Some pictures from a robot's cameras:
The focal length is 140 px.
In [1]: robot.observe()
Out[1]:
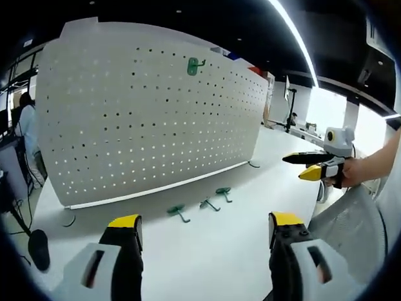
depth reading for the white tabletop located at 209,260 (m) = 0.184
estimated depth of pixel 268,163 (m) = 0.611
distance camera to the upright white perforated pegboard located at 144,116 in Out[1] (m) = 0.254
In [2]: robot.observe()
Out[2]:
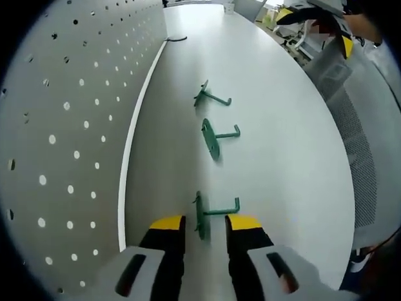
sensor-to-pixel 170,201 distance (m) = 0.129
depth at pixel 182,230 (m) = 0.091
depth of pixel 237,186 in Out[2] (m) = 0.132
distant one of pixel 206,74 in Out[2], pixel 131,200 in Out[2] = pixel 206,74 in Out[2]
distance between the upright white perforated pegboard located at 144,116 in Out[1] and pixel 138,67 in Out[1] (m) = 0.103
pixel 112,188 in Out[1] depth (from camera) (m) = 0.261
